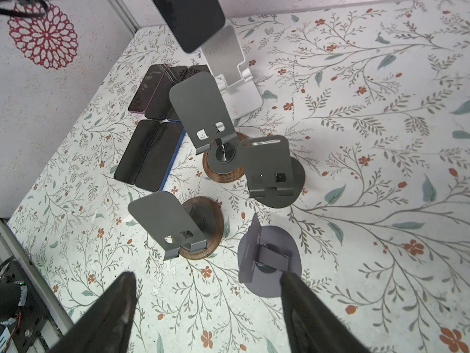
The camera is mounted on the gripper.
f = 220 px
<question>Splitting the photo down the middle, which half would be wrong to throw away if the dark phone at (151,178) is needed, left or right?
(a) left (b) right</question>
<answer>(a) left</answer>
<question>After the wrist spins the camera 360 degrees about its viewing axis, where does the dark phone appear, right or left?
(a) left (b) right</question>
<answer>(a) left</answer>
